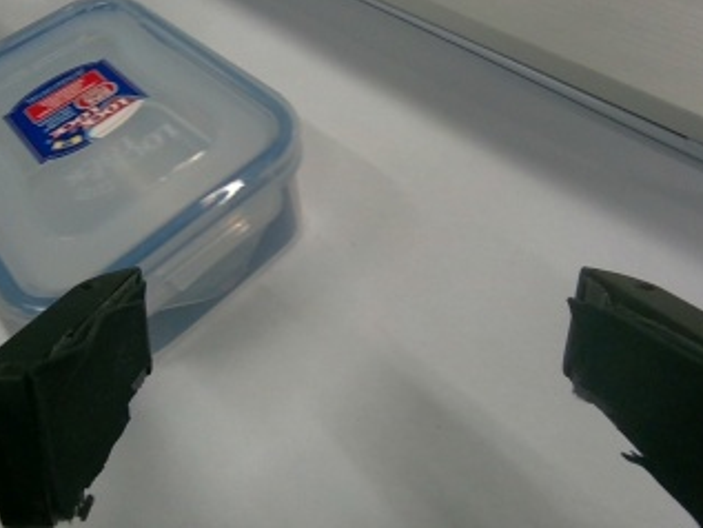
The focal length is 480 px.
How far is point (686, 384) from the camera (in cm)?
6.6
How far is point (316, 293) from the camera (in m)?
0.162
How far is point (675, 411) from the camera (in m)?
0.068
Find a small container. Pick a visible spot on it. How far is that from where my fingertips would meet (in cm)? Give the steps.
Where the fingertips would meet: at (351, 298), depth: about 11.2 cm
Small container: at (80, 109), depth: about 15.1 cm
Forward = object depth - fingertip depth = 15.1 - 11.2 = 3.9 cm
Right of the fingertips: about -8.2 cm
Down from the fingertips: about -5.7 cm
Straight-line distance = sqrt(forward^2 + right^2 + down^2) = sqrt(3.9^2 + (-8.2)^2 + (-5.7)^2) = 10.7 cm
